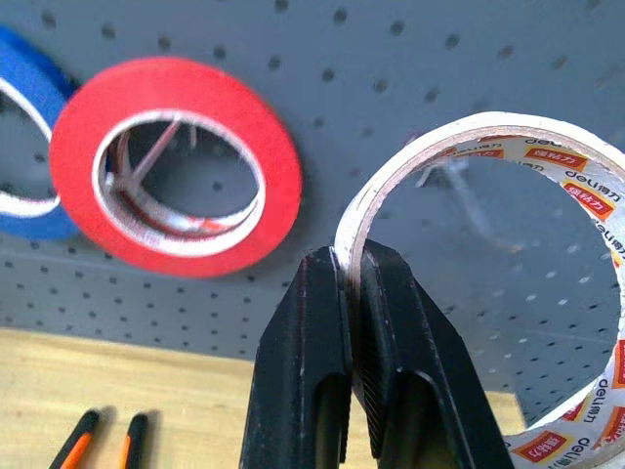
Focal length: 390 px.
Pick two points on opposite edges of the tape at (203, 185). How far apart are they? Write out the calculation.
True size ≈ 12.3 cm
Opposite edges: (72, 99), (282, 238)
Size in pixels = sqrt((282 - 72)^2 + (238 - 99)^2) = 252 px
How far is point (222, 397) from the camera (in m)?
0.311
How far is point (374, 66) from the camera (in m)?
0.183
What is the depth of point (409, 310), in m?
0.068
